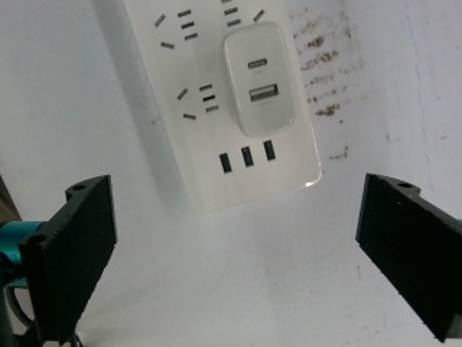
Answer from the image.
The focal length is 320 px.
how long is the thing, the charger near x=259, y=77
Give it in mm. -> Around 63 mm long.
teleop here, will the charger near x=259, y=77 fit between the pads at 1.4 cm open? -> No.
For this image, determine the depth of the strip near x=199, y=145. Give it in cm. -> It's about 19.2 cm away.
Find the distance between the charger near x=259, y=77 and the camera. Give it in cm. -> The charger near x=259, y=77 sits about 18.1 cm away.
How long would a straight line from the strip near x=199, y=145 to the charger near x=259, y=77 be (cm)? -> ~5.3 cm
